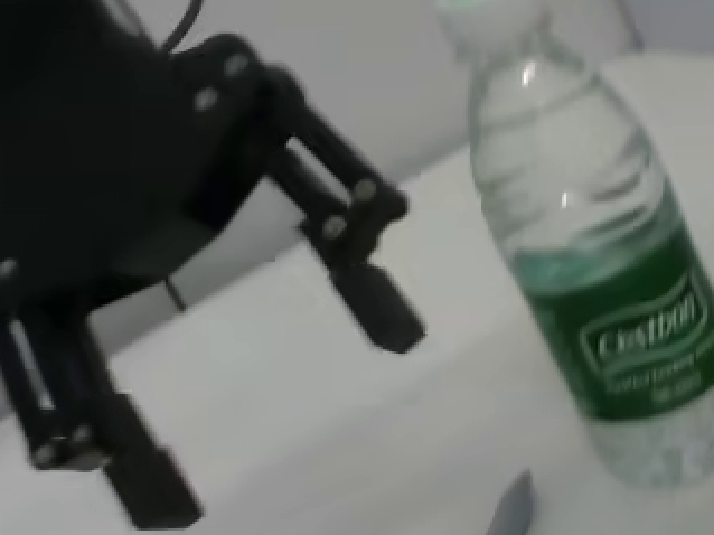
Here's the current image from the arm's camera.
What's the z-distance of the spot at (x=155, y=90) from the camera in cm? Tell me briefly.
From where the picture was taken, the spot at (x=155, y=90) is about 32.4 cm away.
Under 76 cm from the camera, the spot at (x=562, y=59)?
Yes
Estimate depth: the spot at (x=565, y=119). Answer in cm. Tell me briefly.
Relative to the camera, the spot at (x=565, y=119) sits at a depth of 41.3 cm.
Say how far the spot at (x=377, y=19) is from the spot at (x=565, y=119). Answer in cm. Tell me briefly.
The spot at (x=377, y=19) and the spot at (x=565, y=119) sit about 46.2 cm from each other.
